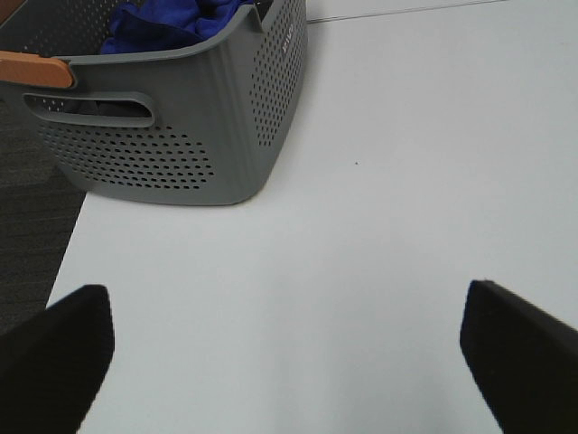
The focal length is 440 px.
How far are the pincers' tips from the orange-brown handle at (32,70)? 320 mm
How long is a straight line from the fingertips to the grey perforated basket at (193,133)? 289 mm
